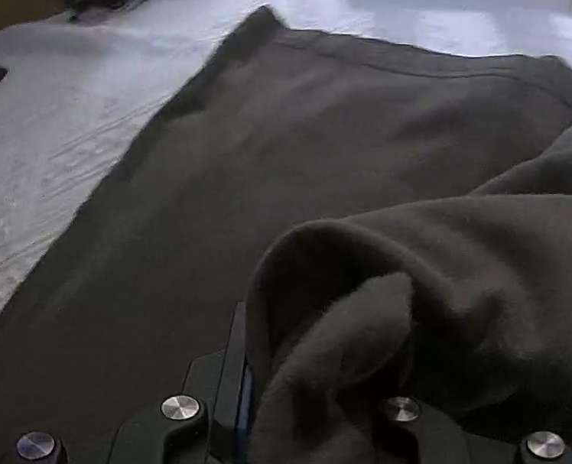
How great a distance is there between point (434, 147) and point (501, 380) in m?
0.12

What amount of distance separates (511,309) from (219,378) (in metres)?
0.06

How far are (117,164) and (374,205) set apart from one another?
13.4 centimetres

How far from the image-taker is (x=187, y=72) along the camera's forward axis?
272mm

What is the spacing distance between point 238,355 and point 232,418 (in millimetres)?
19

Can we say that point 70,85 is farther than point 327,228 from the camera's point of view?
Yes

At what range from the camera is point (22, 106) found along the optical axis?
295 mm

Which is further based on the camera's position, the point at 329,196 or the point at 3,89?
the point at 3,89

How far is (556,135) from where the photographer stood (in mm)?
171

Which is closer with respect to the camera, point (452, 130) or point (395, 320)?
point (395, 320)

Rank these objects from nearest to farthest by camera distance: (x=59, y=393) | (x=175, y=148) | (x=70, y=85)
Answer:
(x=59, y=393) → (x=175, y=148) → (x=70, y=85)

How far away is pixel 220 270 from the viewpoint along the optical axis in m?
0.17

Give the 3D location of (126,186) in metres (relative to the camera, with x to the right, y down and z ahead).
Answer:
(-0.076, -0.021, 0.216)

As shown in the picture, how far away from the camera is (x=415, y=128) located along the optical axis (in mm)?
194

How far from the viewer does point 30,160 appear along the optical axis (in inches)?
10.01

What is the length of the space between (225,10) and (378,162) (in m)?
0.20

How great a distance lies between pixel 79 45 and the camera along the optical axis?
321mm

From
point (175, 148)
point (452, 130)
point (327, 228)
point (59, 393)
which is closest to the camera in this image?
point (327, 228)

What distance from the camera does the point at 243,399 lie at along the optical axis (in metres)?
0.08

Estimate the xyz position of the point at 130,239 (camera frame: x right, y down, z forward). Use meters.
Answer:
(-0.066, 0.004, 0.194)

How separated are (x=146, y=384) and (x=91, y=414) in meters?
0.03

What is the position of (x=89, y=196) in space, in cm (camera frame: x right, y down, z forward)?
(-9.9, -1.7, 22.1)

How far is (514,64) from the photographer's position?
19.9cm
